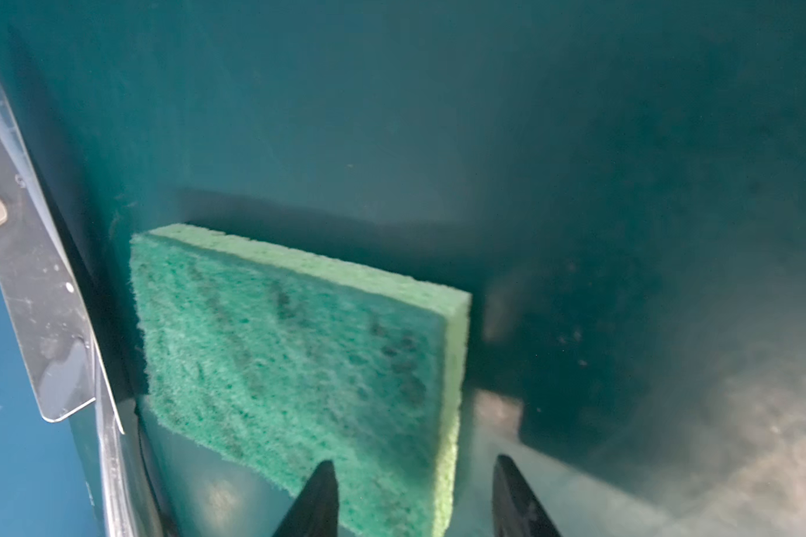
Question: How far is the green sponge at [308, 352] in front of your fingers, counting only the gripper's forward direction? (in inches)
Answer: Approximately 0.6 in.

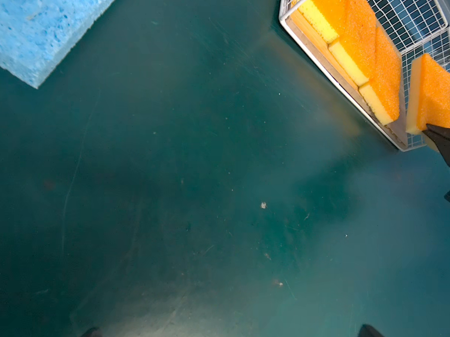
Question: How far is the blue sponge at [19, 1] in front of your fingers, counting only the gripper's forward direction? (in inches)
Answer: Approximately 3.2 in.

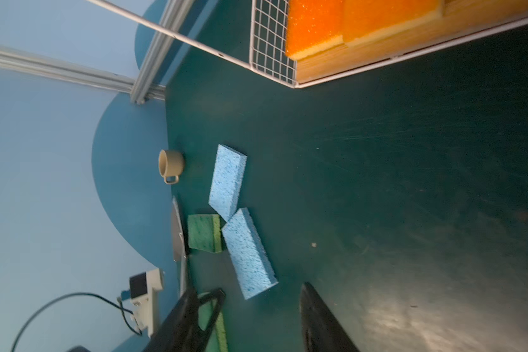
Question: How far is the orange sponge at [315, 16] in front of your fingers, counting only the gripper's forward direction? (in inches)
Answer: Approximately 8.2 in.

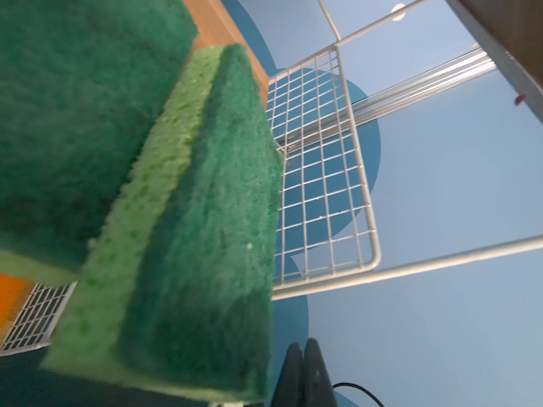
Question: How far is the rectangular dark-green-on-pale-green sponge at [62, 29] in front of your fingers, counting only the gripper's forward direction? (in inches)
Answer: Approximately 0.6 in.

